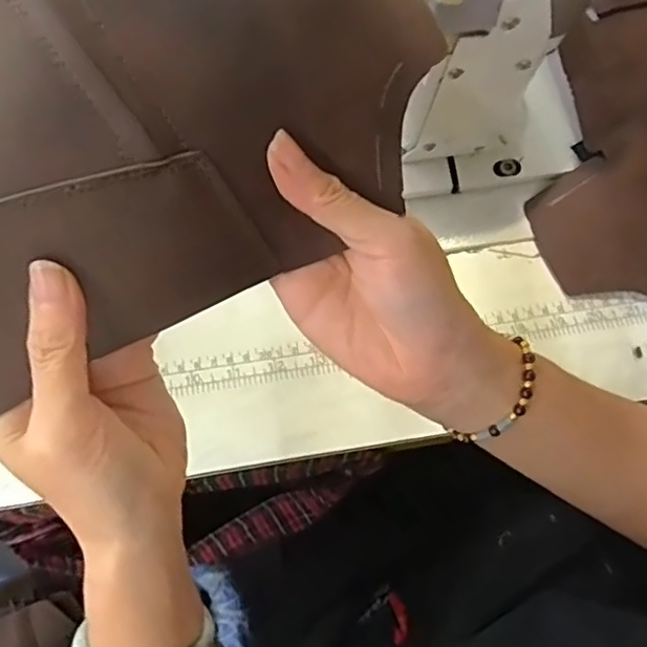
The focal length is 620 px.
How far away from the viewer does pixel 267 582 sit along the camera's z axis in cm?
49.9

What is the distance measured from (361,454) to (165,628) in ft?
0.46

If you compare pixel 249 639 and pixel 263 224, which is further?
pixel 249 639

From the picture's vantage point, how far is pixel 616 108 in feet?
1.29

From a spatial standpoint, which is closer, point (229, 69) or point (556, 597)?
point (229, 69)

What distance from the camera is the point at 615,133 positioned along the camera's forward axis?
0.39 m

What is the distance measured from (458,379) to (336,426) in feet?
0.41

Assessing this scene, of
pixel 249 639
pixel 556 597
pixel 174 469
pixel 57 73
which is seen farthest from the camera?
pixel 249 639

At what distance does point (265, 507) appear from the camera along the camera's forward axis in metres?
0.43

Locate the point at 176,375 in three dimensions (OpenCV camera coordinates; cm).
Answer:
(-8.7, 3.1, 37.6)

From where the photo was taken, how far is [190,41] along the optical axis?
21.0cm

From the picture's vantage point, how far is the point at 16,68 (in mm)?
208

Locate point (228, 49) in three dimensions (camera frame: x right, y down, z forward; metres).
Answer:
(-0.032, -0.094, 0.212)

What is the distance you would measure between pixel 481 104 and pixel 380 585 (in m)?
0.35

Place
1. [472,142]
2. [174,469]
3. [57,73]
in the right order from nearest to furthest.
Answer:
[57,73] < [174,469] < [472,142]

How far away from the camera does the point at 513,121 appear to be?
391mm

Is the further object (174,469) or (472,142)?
(472,142)

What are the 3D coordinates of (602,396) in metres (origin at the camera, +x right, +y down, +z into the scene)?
(0.137, 0.035, 0.300)

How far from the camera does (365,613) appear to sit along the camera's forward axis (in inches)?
18.28

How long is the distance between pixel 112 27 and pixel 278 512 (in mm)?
323

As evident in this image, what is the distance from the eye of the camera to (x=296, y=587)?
49.7cm

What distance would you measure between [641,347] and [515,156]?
145 mm

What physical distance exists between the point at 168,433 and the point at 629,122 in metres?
0.34
